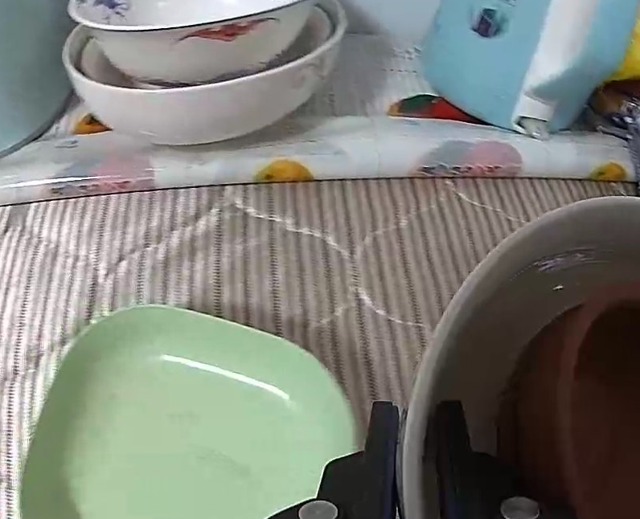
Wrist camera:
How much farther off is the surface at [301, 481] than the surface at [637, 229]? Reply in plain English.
By about 0.099 metres.
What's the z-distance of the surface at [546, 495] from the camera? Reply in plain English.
Close to 0.080 metres.
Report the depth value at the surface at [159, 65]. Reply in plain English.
The camera is 0.263 metres from the surface at [159, 65].
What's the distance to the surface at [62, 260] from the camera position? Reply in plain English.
I'd estimate 0.282 metres.
